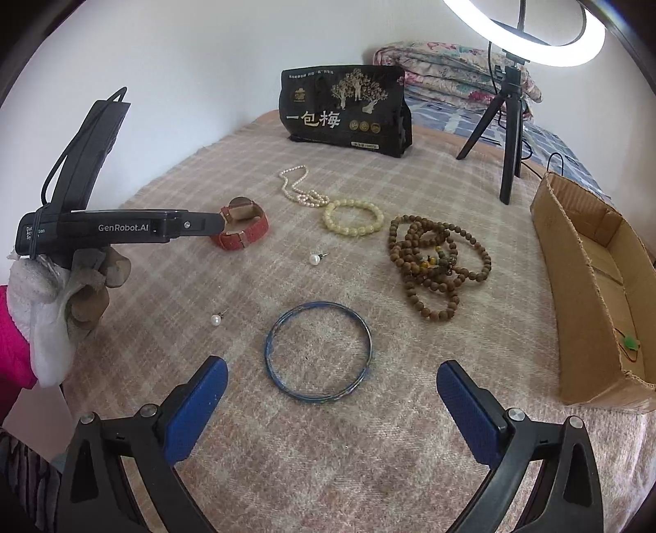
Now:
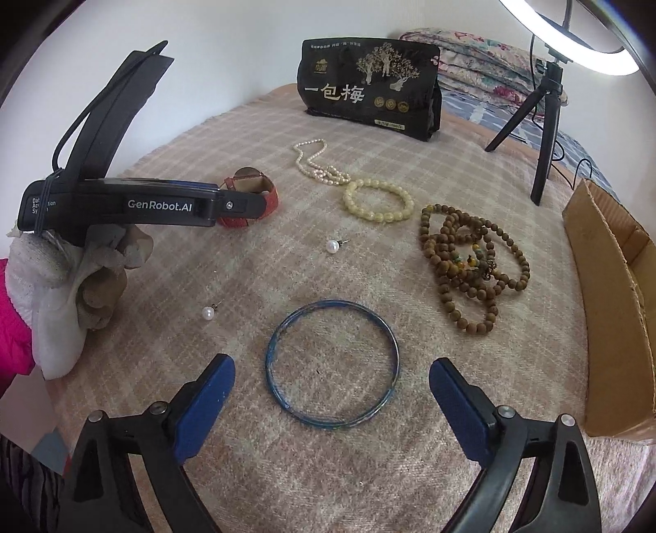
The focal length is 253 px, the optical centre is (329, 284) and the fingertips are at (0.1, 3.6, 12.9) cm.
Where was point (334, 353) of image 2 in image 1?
[318, 343]
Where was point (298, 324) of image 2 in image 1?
[289, 323]
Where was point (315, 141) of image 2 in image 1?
[298, 167]
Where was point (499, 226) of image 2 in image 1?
[463, 227]
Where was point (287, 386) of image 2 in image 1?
[282, 371]
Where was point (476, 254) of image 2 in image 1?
[438, 254]
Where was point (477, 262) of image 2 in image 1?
[437, 261]
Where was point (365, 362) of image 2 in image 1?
[344, 348]
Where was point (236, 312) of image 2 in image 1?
[239, 317]
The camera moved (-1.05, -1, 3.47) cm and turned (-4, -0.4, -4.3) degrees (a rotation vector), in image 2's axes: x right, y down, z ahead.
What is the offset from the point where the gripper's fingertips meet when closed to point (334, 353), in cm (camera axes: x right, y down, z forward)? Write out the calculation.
In image 1: (318, 343)
Lens distortion: small
With the camera's turn undone = (318, 343) rotated by (4, 0.4, 4.3) degrees = (316, 324)
Shift in y = 324 - 353 = -29 px
Pixels from centre = 324 - 284 = 40 px
Depth = (focal length · move down - pixels from centre · move ahead) / shift = (253 · (-1) - 40 · 3.47) / (-29) = (-253 - 138.8) / (-29) = -391.8 / (-29) = 13.5 cm
Right of the camera = (x - centre x) · depth / focal length = (334 - 329) · 13.5 / 253 = 0.3 cm
Down from the camera = (y - centre y) · depth / focal length = (353 - 284) · 13.5 / 253 = 3.7 cm
Offset = (right, down, depth) - fingertips = (0.3, 3.7, 13.5) - (0.1, 3.6, 12.9) = (0.2, 0.1, 0.6) cm
Would the fingertips close on that exact spot? maybe
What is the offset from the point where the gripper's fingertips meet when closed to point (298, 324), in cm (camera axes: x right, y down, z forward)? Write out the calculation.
In image 1: (289, 323)
Lens distortion: small
With the camera's turn undone = (289, 323) rotated by (4, 0.4, 4.3) degrees = (289, 302)
Shift in y = 302 - 324 = -22 px
Pixels from centre = 302 - 284 = 18 px
Depth = (focal length · move down - pixels from centre · move ahead) / shift = (253 · (-1) - 18 · 3.47) / (-22) = (-253 - 62.46) / (-22) = -315.46 / (-22) = 14.3 cm
Right of the camera = (x - centre x) · depth / focal length = (298 - 329) · 14.3 / 253 = -1.8 cm
Down from the camera = (y - centre y) · depth / focal length = (324 - 284) · 14.3 / 253 = 2.3 cm
Offset = (right, down, depth) - fingertips = (-1.8, 2.3, 14.3) - (0.1, 3.6, 12.9) = (-1.9, -1.3, 1.4) cm
Would the fingertips close on that exact spot? no
